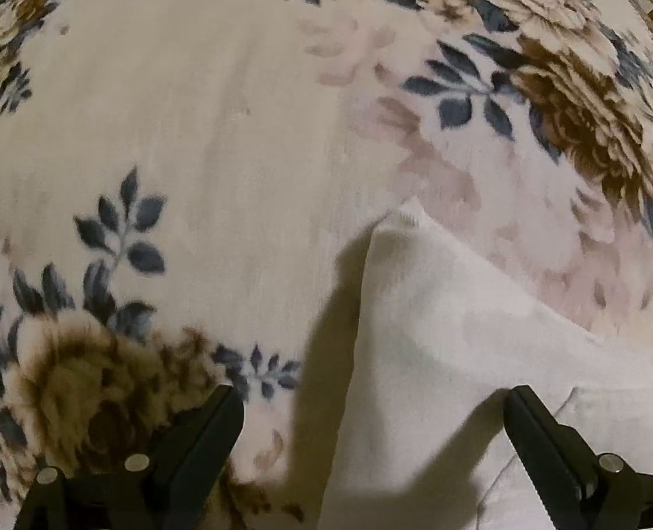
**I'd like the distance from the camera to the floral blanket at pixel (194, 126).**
15.4 centimetres.

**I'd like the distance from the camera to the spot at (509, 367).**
13.4 centimetres.

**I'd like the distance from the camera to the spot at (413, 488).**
12.6 centimetres.

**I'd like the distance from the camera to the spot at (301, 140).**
16.0 centimetres.

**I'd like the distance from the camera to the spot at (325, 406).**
15.7 centimetres.

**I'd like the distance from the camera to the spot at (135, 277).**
14.8 centimetres.

